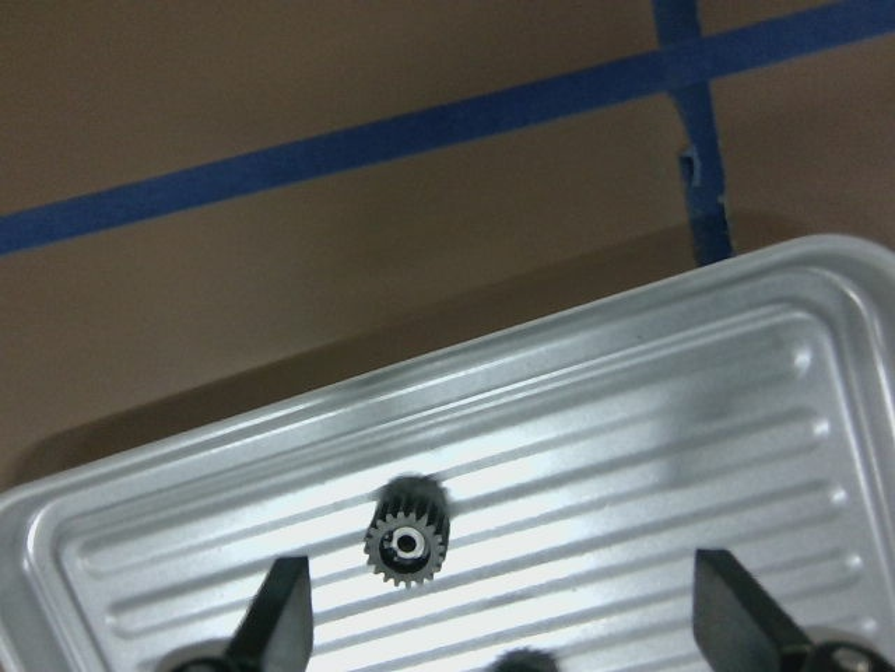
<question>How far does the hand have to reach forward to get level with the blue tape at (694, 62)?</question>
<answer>9 millimetres</answer>
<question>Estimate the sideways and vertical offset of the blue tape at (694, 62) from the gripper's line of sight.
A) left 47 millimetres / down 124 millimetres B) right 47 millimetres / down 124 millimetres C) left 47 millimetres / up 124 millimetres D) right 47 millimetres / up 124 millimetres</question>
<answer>D</answer>
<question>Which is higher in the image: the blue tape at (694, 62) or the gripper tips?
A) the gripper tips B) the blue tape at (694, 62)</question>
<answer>B</answer>
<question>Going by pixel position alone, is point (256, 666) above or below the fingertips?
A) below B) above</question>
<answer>A</answer>
